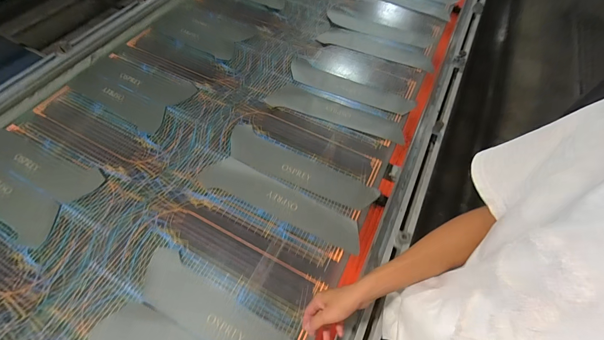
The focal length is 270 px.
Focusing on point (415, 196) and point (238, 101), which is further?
point (238, 101)

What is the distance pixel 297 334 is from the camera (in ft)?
1.890

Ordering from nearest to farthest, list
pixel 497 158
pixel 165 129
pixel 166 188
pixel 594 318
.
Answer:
1. pixel 594 318
2. pixel 497 158
3. pixel 166 188
4. pixel 165 129

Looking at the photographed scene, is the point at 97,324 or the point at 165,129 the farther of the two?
the point at 165,129

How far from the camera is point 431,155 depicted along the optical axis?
822 mm

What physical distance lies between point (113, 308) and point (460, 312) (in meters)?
0.662

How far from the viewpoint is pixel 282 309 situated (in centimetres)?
60.3

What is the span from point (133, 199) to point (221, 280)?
1.060ft

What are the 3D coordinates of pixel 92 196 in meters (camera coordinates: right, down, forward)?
(-0.551, 0.070, 0.722)

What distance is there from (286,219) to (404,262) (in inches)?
12.94

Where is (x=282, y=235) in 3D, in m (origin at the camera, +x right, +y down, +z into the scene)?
(-0.048, 0.165, 0.686)

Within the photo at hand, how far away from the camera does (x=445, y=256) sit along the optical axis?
0.442 m

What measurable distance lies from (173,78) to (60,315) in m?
0.727

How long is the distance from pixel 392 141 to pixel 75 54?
3.708 feet

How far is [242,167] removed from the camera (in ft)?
2.491

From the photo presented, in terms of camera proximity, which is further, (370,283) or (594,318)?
(370,283)

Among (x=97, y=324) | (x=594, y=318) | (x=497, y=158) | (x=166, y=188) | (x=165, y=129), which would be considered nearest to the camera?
(x=594, y=318)

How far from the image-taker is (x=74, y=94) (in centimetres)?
90.0

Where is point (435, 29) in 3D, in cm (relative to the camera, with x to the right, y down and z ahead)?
(64.2, -67.1, 131.5)

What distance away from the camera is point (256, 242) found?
0.675 metres

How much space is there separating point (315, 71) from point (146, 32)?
0.666 meters

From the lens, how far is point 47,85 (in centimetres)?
92.1

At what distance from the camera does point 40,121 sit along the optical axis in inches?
33.06
